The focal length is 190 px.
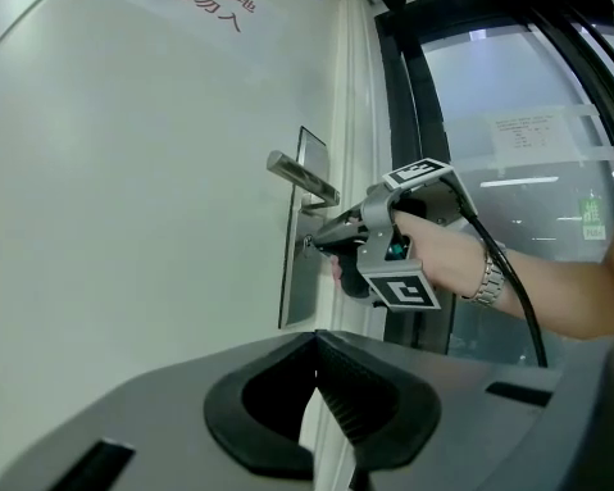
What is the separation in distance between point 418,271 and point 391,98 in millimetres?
853

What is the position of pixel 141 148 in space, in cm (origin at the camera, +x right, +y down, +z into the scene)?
(-16.1, -9.3, 14.2)

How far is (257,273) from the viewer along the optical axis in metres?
0.249

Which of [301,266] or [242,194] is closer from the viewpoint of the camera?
[242,194]

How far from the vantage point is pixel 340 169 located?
34.8 centimetres

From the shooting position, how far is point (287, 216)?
287 mm

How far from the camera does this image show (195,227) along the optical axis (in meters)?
0.190

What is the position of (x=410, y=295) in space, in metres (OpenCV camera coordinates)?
(0.083, 0.041, 0.142)

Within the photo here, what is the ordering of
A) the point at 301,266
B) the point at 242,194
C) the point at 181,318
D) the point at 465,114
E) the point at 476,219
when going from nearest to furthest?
the point at 476,219, the point at 181,318, the point at 242,194, the point at 301,266, the point at 465,114

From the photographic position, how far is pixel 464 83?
20.24 inches

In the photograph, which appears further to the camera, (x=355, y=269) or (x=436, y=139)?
(x=436, y=139)

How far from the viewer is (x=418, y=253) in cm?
15.6

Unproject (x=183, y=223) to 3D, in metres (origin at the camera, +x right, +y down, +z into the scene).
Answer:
(-0.127, -0.022, 0.181)

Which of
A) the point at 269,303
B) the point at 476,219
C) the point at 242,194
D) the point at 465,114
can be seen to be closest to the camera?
the point at 476,219

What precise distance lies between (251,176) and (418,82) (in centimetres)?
95.4

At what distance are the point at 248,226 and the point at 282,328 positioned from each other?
0.516ft

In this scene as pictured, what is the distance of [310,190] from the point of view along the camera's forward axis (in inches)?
9.36

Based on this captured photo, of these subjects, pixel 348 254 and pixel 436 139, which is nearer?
pixel 348 254

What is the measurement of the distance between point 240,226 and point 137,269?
4.77 inches

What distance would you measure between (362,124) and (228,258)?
40.3 centimetres

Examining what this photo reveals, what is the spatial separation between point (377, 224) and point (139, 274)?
0.230 metres

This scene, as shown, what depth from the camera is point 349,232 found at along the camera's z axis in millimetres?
224

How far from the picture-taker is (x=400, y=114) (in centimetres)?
62.1
